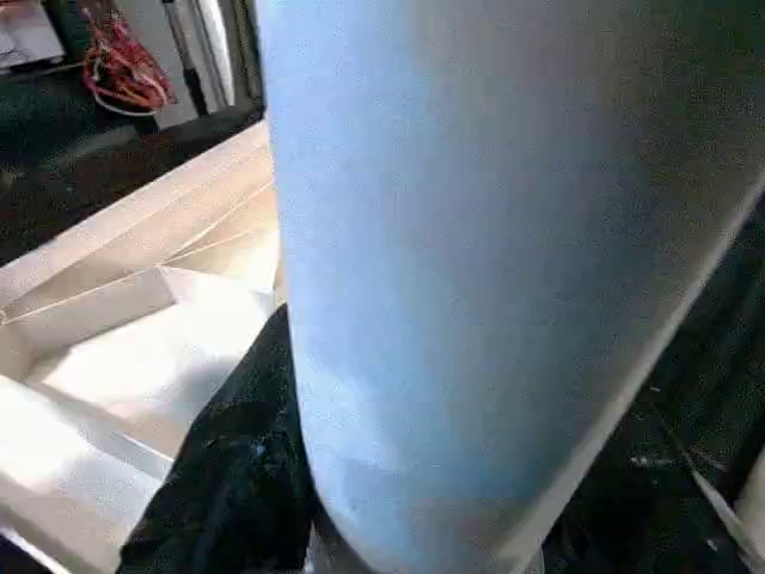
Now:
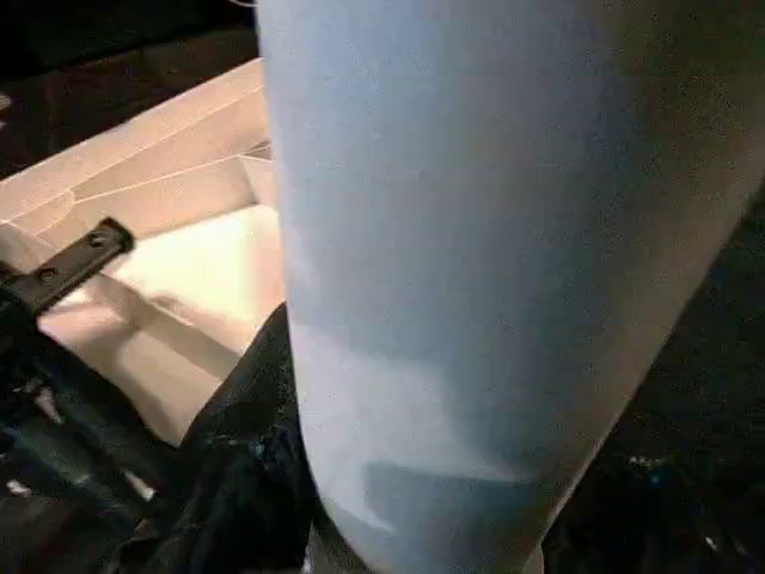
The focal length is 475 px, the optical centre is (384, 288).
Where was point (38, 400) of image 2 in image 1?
out of view
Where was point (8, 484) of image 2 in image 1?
out of view
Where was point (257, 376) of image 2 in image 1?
on the gripper
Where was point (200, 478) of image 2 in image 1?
on the gripper
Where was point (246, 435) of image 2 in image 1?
on the gripper
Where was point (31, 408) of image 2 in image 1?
out of view
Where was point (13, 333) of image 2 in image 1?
out of view
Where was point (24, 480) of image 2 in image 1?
out of view
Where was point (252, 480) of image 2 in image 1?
on the gripper
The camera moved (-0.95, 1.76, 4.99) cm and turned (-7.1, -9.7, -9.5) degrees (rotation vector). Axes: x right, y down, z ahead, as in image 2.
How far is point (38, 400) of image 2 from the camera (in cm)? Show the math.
In image 1: out of view, so can't triangulate
Estimated depth ≈ 17.7 cm
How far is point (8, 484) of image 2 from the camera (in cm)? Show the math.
In image 1: out of view, so can't triangulate
Estimated depth ≈ 16.6 cm
